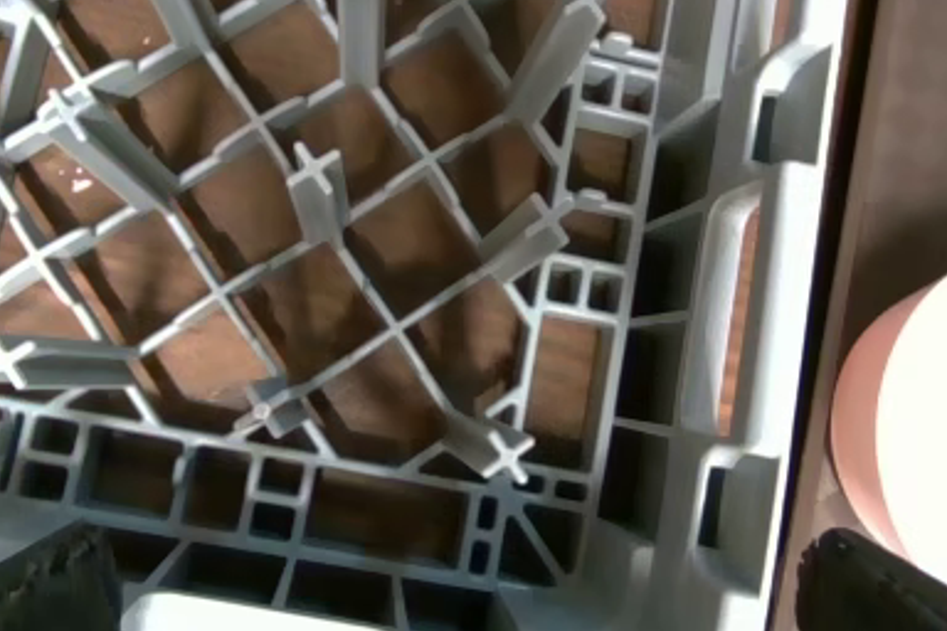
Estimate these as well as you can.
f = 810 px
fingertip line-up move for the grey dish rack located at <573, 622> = Right 3.5 cm, down 10.7 cm.
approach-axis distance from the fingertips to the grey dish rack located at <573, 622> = 8.7 cm.
